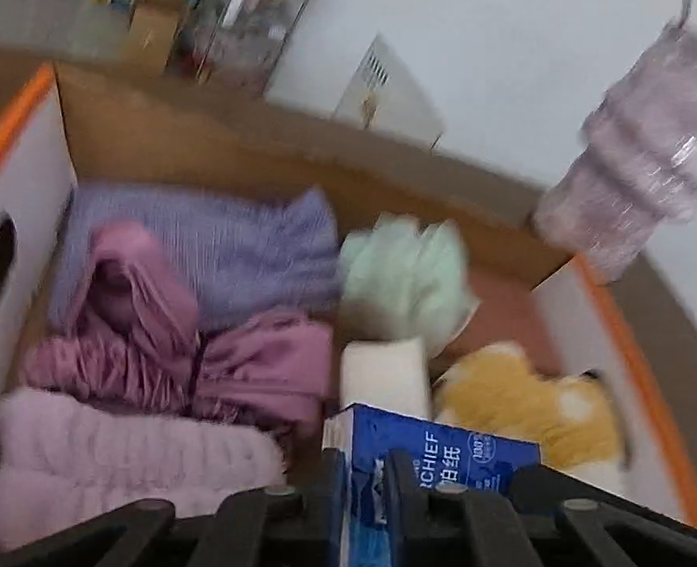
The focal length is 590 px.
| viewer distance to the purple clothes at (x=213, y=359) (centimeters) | 21.4 |
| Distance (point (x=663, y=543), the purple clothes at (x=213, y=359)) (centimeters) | 17.0 |
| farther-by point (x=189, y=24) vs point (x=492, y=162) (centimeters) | 94.5 |
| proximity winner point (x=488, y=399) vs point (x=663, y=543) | point (x=663, y=543) |
